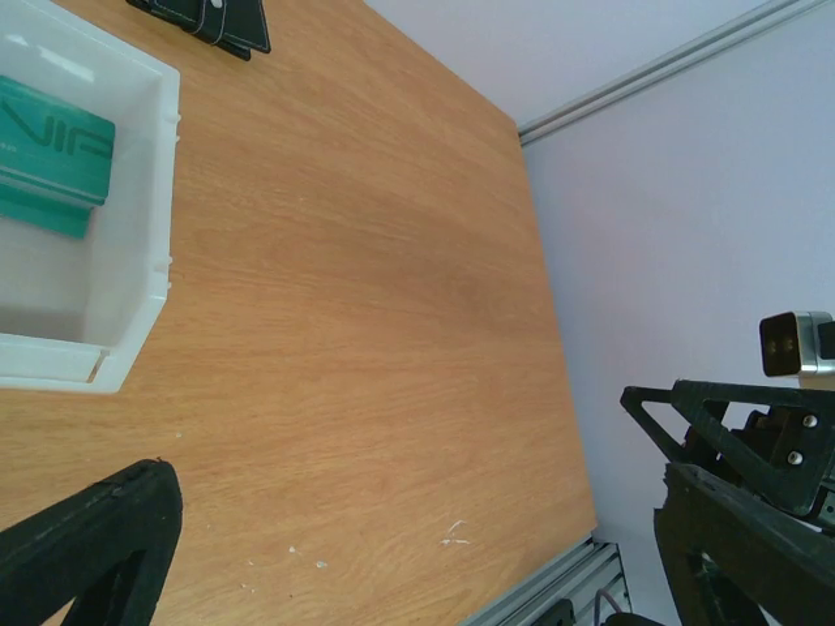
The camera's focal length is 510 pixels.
Which way should you move, and how far in each direction, so you point directly at the teal-green credit card near 56,146 (inches)?
=> left: 8.1 and up: 1.2
Determine the displacement, expressed in the gripper frame, that brings the fingertips to the black card holder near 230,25. Use inches.
=> left: 6.2, up: 3.9 and forward: 15.7
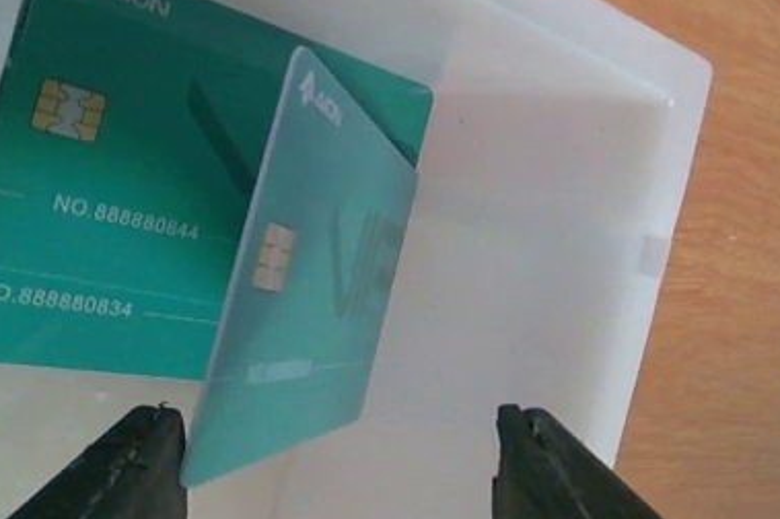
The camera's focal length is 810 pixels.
Which way should you move, and how far in each direction, so you point directly at the teal card near 138,91 (inches)?
=> left: 1.4 and up: 0.9
